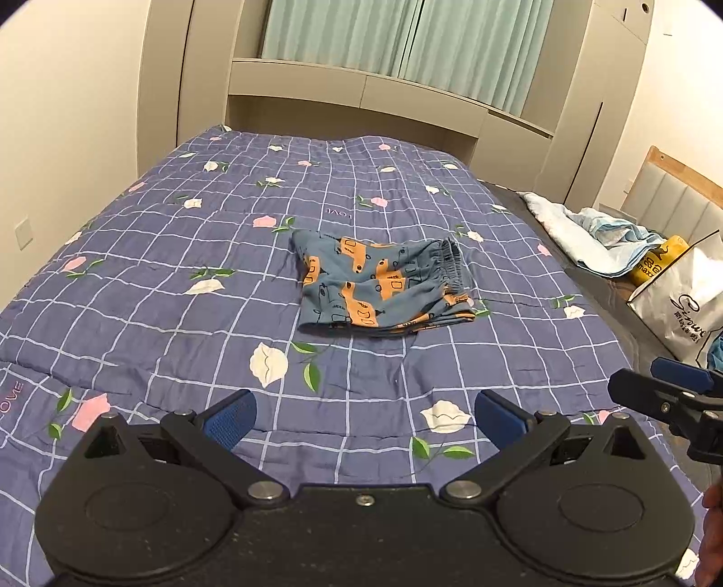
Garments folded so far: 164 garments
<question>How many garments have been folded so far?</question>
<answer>So far, 164 garments have been folded.</answer>
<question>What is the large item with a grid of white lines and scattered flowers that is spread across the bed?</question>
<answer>A quilt.</answer>
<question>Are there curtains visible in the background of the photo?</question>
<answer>Yes, there are.</answer>
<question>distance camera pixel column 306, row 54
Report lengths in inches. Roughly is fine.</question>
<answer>64 inches.</answer>
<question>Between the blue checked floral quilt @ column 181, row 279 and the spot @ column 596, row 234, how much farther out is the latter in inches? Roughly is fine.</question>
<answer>24 inches.</answer>
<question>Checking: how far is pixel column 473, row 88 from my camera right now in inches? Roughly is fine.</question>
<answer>71 inches.</answer>
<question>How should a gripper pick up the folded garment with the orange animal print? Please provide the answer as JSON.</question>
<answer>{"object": "folded garment with orange animal print", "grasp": "pinch the folded layers together at one edge", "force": "gentle", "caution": "avoid catching the bedding underneath"}</answer>
